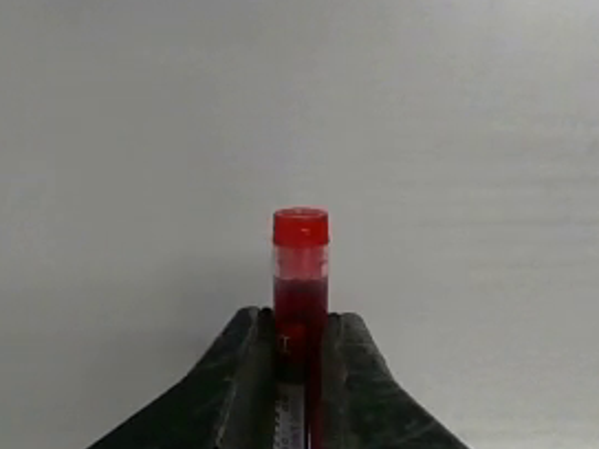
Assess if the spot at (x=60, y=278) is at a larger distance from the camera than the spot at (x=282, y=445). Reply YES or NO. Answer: YES
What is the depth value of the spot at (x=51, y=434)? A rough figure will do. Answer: Estimated at 0.21 metres.
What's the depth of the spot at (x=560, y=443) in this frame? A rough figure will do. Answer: Estimated at 0.20 metres.
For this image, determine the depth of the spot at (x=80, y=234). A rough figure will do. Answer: Estimated at 0.20 metres.
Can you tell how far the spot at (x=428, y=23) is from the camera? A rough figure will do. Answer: Depth: 0.19 metres.
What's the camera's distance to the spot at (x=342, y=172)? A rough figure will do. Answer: It's roughly 0.20 metres from the lens.
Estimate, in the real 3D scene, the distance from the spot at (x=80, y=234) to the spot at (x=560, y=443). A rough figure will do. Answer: About 0.12 metres.
